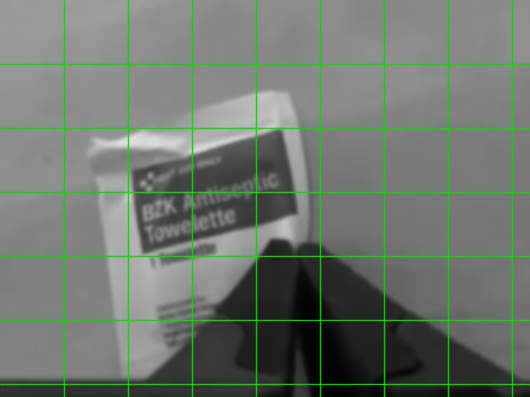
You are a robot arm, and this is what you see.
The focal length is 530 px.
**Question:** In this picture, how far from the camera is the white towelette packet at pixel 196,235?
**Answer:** Its depth is about 104mm.

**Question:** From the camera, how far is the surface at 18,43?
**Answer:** Looks like 124mm.

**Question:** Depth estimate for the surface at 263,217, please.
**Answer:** 102mm from the camera.

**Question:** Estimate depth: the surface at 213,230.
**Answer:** I'd say 104mm.

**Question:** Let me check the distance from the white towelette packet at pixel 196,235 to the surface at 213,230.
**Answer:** About 4mm apart.

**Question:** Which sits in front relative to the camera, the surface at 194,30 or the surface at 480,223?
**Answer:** The nearer one is the surface at 480,223.

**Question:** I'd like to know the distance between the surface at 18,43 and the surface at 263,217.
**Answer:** Looks like 75mm.

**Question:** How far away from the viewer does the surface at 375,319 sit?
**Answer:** 73mm from the camera.

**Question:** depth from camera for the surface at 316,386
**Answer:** Somewhere near 86mm.

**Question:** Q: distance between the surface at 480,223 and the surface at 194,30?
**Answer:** Somewhere around 70mm.

